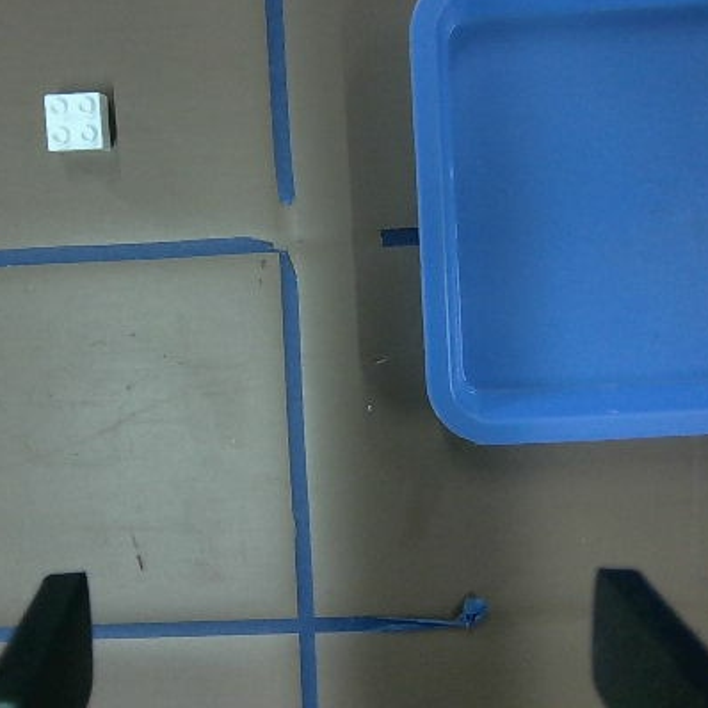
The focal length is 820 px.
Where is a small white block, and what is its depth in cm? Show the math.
Location: (77, 125)
Edges: (47, 121), (107, 121)
Size in the image = 107 - 47 = 60 px
Actual size ≈ 3.4 cm
Depth = focal length * actual size / size in the image = 820 * 3.4 / 60 = 46.5 cm
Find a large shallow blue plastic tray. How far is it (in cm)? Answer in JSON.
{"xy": [630, 112], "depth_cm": 47.1}
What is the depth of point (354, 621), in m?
0.51
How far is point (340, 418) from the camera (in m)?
0.50
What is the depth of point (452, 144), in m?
0.48
